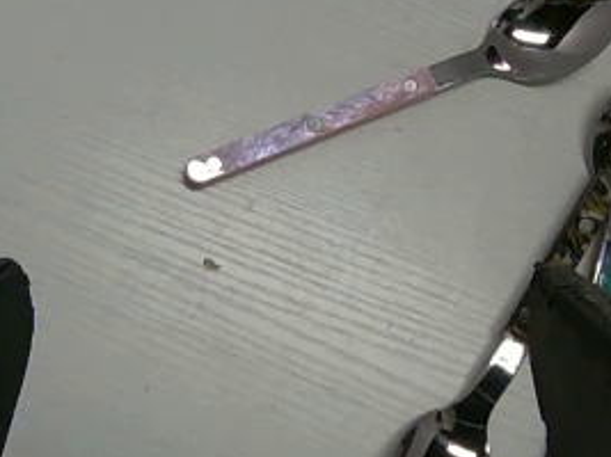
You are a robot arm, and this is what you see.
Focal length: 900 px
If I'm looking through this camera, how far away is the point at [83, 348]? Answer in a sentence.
In this image, the depth of the point at [83, 348] is roughly 346 mm.

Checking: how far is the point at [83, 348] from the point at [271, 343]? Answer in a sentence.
From the point at [83, 348] to the point at [271, 343] it is 73 mm.

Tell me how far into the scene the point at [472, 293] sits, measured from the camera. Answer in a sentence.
Looking through the camera, the point at [472, 293] is about 380 mm away.

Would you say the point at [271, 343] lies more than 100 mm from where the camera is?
yes

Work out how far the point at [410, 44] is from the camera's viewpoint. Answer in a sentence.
The depth of the point at [410, 44] is 400 mm.

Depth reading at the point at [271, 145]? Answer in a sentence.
The estimated depth of the point at [271, 145] from the camera is 373 mm.

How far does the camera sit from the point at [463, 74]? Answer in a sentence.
In camera coordinates, the point at [463, 74] has a depth of 395 mm.

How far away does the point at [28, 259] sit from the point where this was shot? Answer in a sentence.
Seen from the camera, the point at [28, 259] lies at a depth of 349 mm.

